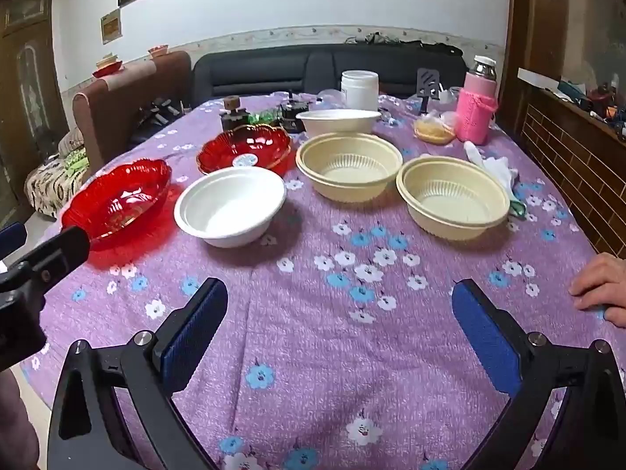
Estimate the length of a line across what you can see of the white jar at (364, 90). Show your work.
True size: about 8.3 cm
Edges: (341, 90), (379, 91)
Apparent size = sqrt((379 - 341)^2 + (91 - 90)^2) = 38 px
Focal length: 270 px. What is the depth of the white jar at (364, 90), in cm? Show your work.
Distance = focal length * true size / apparent size = 270 * 8.3 / 38 = 59.0 cm
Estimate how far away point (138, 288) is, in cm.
22.5
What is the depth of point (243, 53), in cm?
149.8
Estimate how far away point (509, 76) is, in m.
1.32
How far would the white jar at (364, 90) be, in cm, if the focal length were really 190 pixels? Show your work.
Distance = focal length * true size / apparent size = 190 * 8.3 / 38 = 41.5 cm
